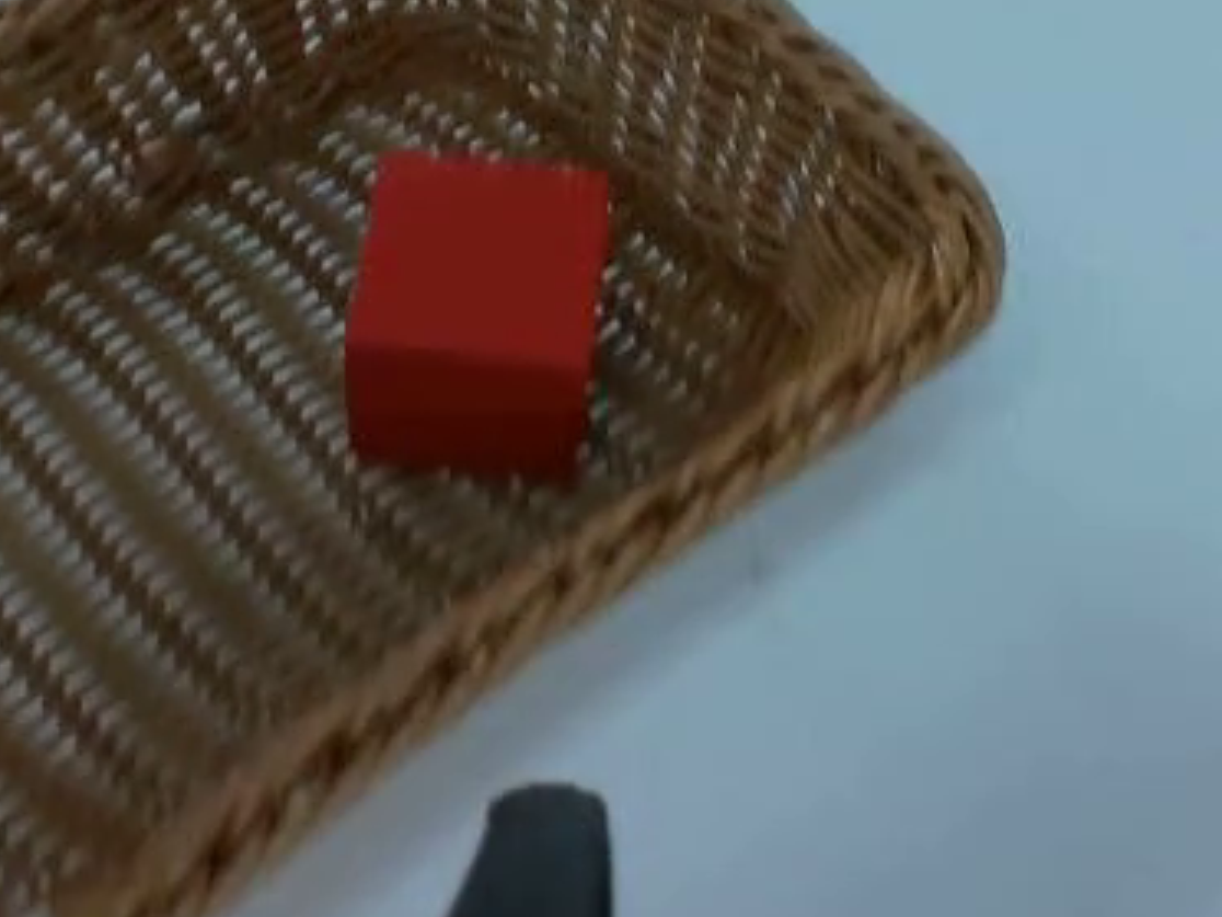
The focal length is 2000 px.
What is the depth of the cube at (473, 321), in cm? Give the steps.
Real span ~ 8.5 cm
Edge pixels: (455, 472), (493, 159)
Span in the image = sqrt((493 - 455)**2 + (472 - 159)**2) = 315 px
Depth = focal length * real span / span in the image = 2000 * 8.5 / 315 = 54.0 cm
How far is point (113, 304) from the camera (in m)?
0.584
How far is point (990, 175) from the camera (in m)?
0.634
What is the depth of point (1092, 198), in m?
0.630
